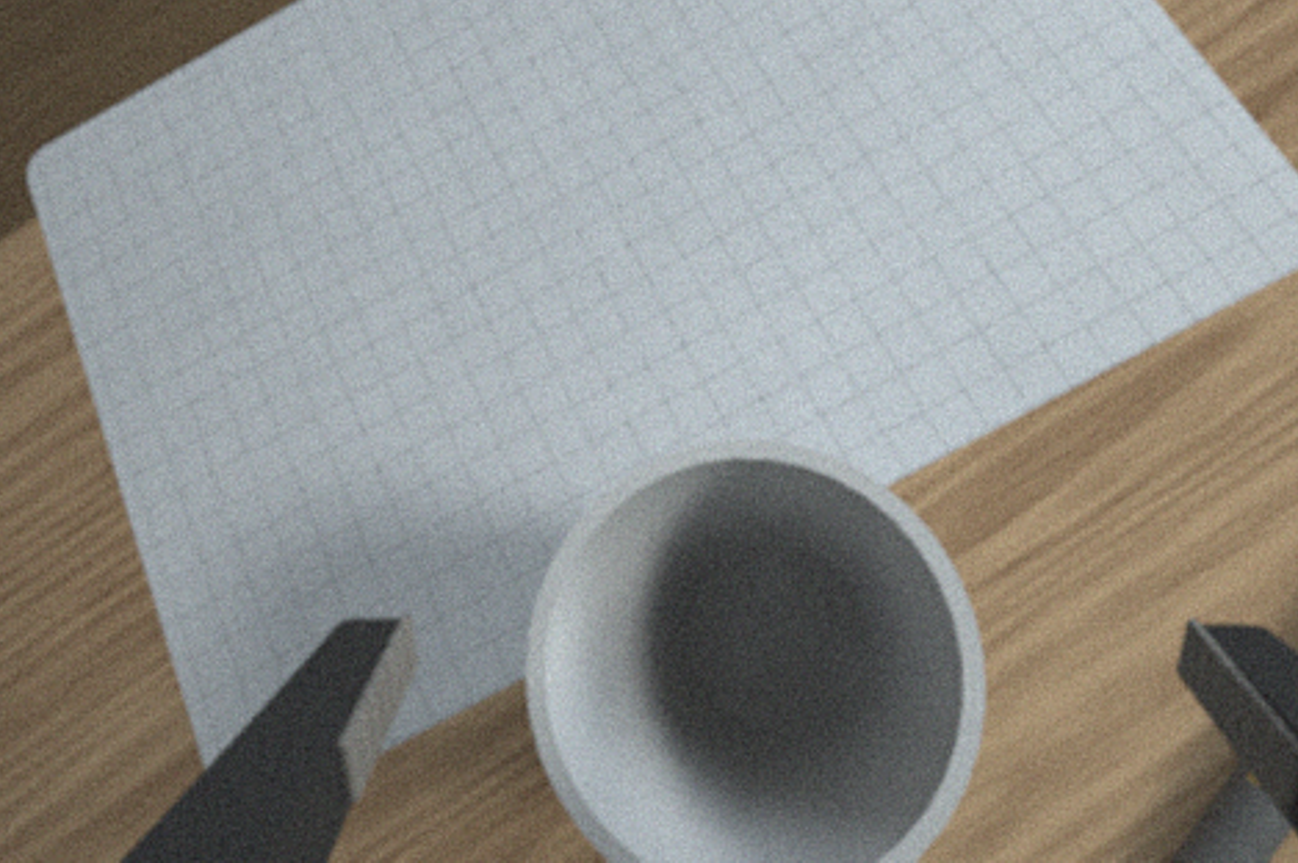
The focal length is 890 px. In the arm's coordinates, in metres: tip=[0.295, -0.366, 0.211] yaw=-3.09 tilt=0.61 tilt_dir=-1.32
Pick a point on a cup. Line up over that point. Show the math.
Cup: pixel (754, 665)
Going straight down, the gripper lands at: (811, 609)
Offset right in the image: about -0.014 m
Offset up in the image: about -0.013 m
Image right, in the arm's axes = (cos(yaw), sin(yaw)) = (cos(-3.09), sin(-3.09)) = (-0.999, -0.052)
Image up, in the arm's axes = (-sin(yaw), cos(yaw)) = (0.052, -0.999)
Move = offset right * image right + offset up * image up = -0.014 * (-0.999, -0.052) + (-0.013) * (0.052, -0.999) = (0.013, 0.014) m
New position = tip + move = (0.295, -0.366) + (0.013, 0.014) = (0.308, -0.352) m
Length of the move = sqrt(0.013^2 + 0.014^2) = 0.019 m
Lined up before the move (within 0.02 m)? 0.019 < 0.02, so yes
